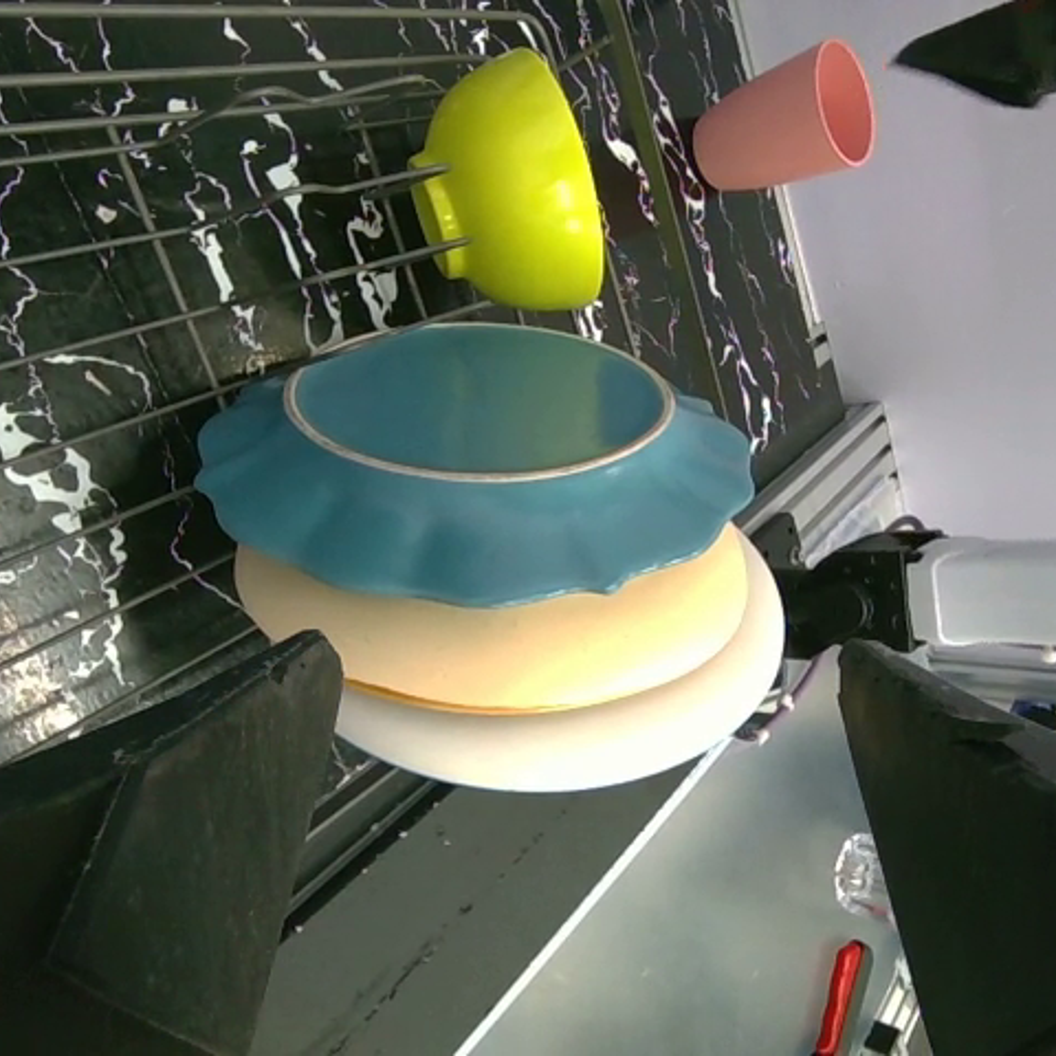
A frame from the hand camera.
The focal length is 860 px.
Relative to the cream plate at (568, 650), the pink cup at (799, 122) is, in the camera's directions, 5 inches to the right, 12 inches up and 10 inches forward.
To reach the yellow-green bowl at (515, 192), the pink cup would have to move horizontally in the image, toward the left.
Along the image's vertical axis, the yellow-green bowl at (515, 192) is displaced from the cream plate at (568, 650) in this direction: up.
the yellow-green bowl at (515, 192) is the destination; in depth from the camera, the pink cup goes closer
